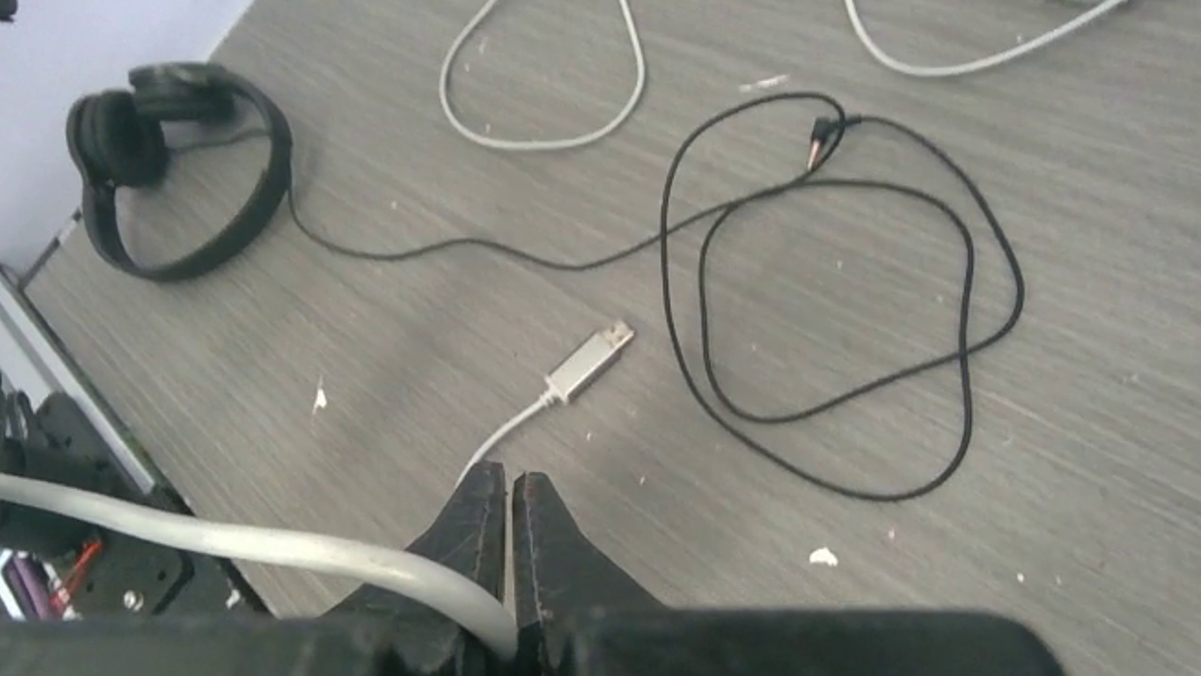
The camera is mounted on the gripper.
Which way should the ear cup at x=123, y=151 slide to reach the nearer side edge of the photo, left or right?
left

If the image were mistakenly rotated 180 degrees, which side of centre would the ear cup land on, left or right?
right

